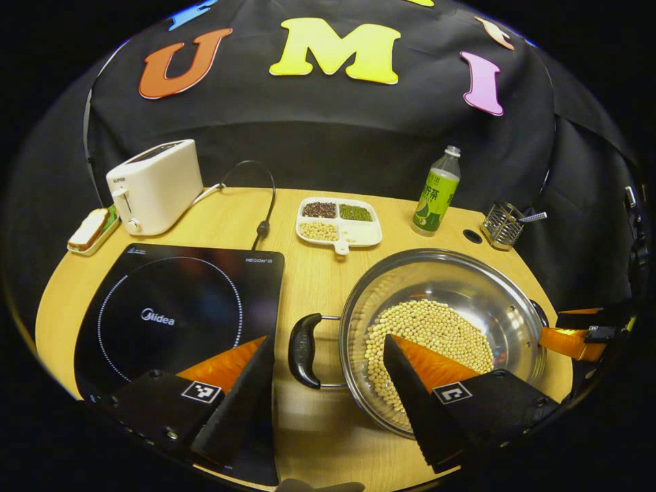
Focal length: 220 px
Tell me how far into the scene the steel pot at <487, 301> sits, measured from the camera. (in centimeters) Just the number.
23.6

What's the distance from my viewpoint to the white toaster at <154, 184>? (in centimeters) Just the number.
26.5

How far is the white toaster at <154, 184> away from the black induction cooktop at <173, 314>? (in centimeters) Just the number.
25.4

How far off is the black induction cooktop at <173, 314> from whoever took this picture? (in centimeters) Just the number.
16.9

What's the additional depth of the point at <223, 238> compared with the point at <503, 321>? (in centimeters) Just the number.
13.2

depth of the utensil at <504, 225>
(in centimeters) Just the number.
36.6

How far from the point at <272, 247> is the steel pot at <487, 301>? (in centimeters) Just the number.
33.6

